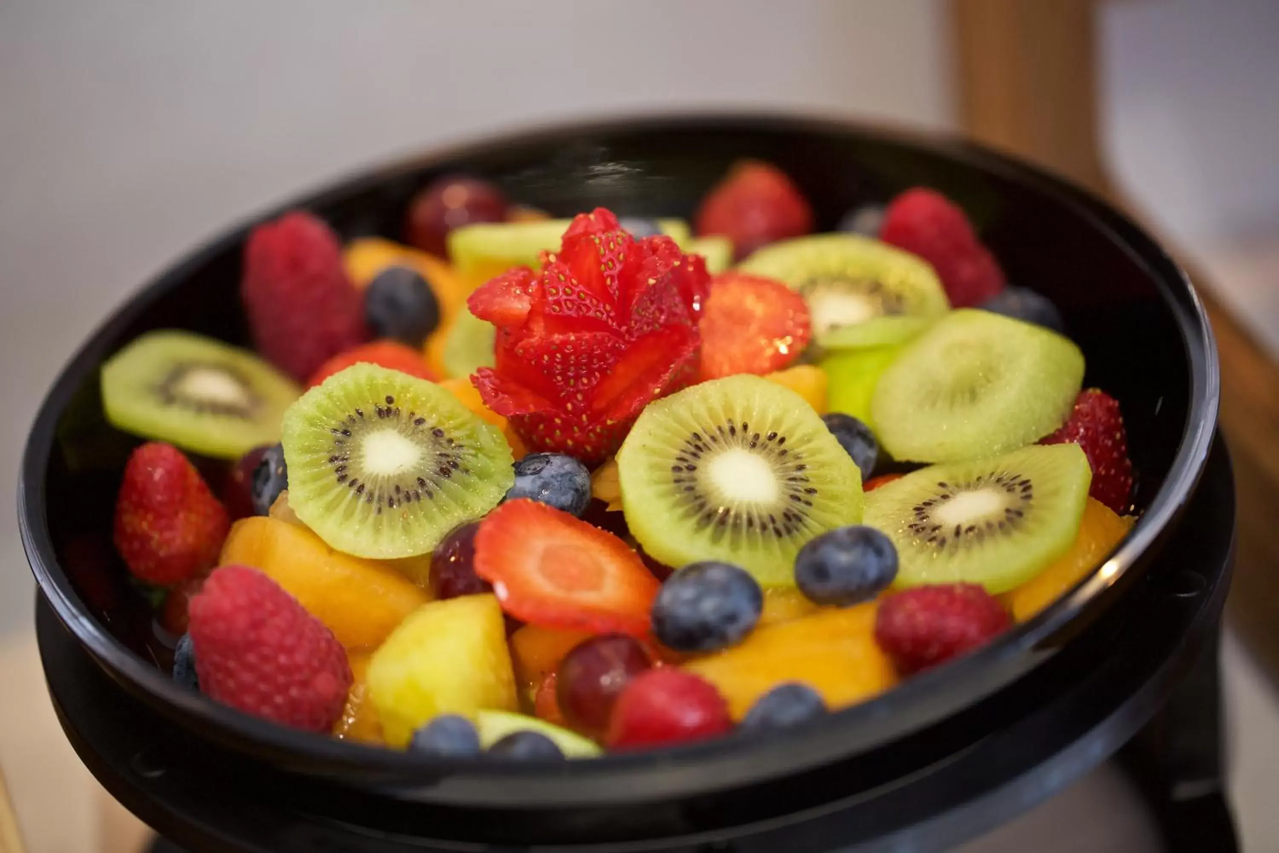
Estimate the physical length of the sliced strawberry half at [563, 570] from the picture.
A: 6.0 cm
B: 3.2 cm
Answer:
B
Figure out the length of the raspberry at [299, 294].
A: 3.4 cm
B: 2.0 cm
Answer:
A
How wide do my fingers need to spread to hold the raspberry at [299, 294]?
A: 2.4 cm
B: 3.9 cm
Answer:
A
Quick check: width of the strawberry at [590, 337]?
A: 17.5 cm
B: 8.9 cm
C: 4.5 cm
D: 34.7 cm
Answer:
C
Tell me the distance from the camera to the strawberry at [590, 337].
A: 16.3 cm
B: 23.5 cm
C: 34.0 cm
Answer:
C
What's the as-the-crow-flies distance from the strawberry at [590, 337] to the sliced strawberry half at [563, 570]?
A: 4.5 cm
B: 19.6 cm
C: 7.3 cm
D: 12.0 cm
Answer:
A
